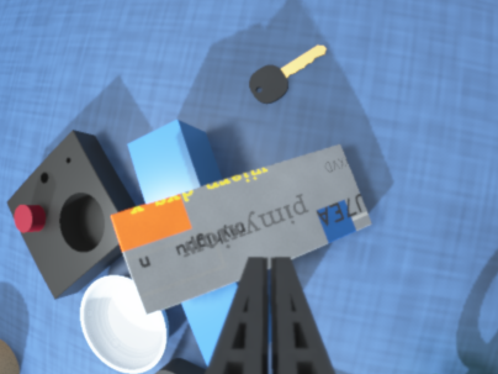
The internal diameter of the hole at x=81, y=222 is 4.0 centimeters.
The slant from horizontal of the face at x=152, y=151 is 0°.
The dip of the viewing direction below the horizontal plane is 75°.
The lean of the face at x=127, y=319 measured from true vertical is 90°.
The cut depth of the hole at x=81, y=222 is 2.3 centimeters.
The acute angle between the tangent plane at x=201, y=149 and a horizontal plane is 90°.
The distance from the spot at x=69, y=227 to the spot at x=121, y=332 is 8.4 centimeters.
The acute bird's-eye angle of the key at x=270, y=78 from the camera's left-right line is 32°.
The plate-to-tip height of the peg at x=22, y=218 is 1.5 centimeters.
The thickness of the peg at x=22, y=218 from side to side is 1.9 centimeters.
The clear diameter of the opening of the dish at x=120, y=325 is 6.5 centimeters.
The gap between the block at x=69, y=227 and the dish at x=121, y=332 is 0.7 centimeters.
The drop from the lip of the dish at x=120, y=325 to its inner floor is 1.8 centimeters.
